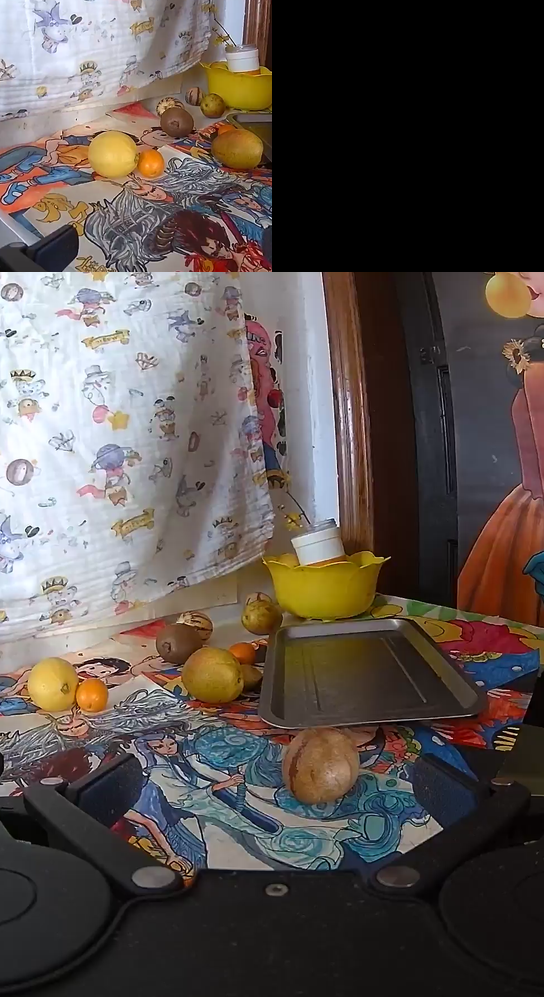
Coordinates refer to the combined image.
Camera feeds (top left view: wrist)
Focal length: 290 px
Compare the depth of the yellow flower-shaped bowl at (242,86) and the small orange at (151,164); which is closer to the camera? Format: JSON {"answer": "small orange"}
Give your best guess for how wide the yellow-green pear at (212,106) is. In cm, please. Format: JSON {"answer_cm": 5.4}
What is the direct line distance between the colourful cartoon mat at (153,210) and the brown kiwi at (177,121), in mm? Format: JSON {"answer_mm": 213}
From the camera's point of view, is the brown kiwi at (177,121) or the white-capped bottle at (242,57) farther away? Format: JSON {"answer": "white-capped bottle"}
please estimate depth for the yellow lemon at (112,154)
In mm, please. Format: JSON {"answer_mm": 313}
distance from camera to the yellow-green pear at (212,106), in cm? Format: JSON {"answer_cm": 58.4}
